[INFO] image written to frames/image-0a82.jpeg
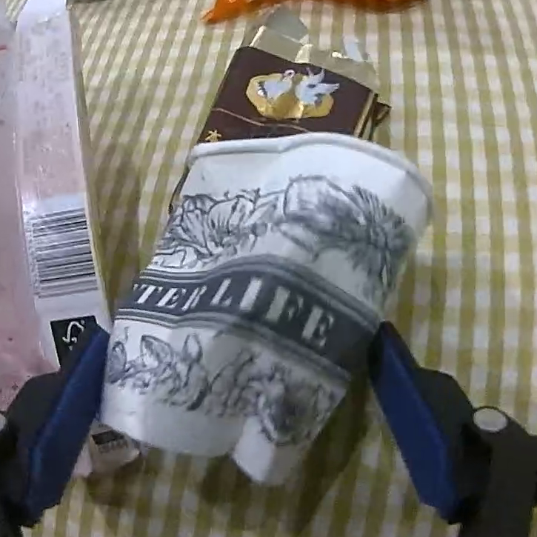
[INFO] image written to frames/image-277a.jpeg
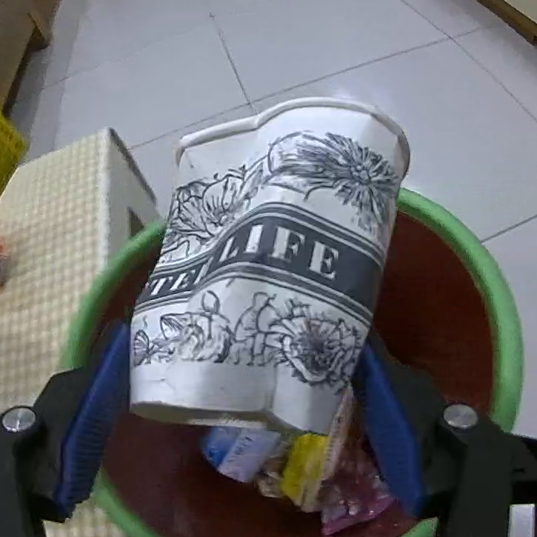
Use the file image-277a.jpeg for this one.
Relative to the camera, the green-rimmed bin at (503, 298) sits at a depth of 19 centimeters.
